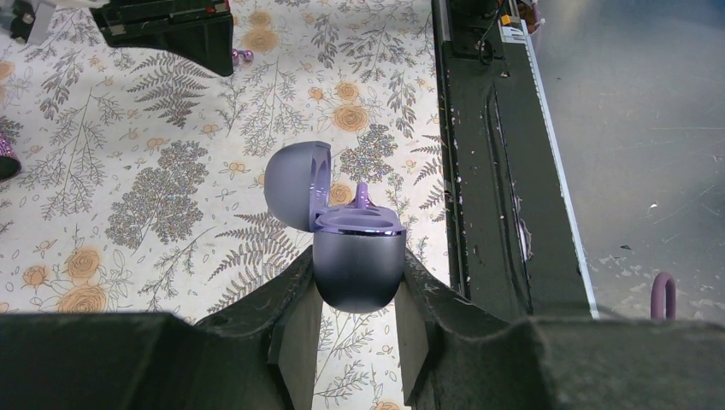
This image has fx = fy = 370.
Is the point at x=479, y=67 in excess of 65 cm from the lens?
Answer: Nope
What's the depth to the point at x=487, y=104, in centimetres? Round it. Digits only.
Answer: 46
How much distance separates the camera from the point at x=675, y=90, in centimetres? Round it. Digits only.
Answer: 50
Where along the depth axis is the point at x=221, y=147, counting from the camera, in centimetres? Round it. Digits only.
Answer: 41
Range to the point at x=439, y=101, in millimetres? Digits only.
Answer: 467
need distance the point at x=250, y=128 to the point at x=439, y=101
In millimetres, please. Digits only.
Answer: 235
